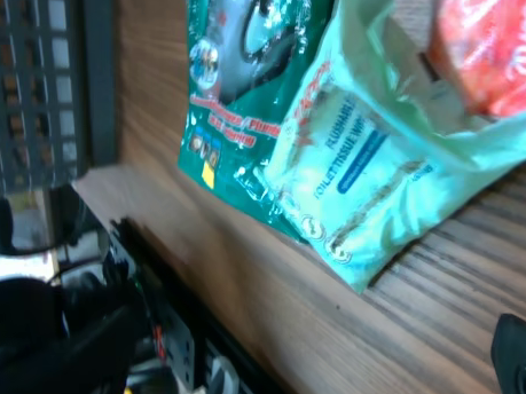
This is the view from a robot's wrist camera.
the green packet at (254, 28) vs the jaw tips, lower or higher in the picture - Higher
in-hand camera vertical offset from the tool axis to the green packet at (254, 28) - Up 7.0 cm
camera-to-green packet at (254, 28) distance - 19.5 cm
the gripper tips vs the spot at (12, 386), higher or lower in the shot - Higher
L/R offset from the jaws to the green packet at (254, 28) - Left 3.2 cm
